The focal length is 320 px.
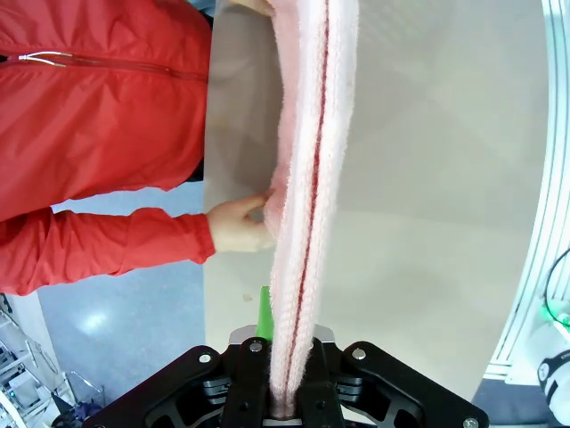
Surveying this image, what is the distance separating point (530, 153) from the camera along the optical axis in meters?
0.401

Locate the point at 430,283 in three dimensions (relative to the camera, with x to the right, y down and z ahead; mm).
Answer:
(247, 108, 501)

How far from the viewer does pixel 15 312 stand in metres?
3.092

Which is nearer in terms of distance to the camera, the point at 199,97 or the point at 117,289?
the point at 199,97

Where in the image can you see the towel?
[308, 179]

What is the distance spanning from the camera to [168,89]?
1.526ft

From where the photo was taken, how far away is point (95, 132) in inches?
14.53

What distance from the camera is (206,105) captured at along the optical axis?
56.6 cm

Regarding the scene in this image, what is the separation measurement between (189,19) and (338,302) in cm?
58.0

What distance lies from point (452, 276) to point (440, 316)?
0.252 ft

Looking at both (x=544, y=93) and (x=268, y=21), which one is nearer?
(x=544, y=93)

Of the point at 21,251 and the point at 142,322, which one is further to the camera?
the point at 142,322

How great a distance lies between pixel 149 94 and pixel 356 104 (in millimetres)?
320

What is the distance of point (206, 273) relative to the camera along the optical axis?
25.59 inches

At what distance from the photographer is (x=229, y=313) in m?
0.653

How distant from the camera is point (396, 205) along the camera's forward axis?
0.495m

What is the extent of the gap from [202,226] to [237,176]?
0.478 feet

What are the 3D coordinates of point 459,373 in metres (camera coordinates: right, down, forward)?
(0.339, 0.298, 0.512)
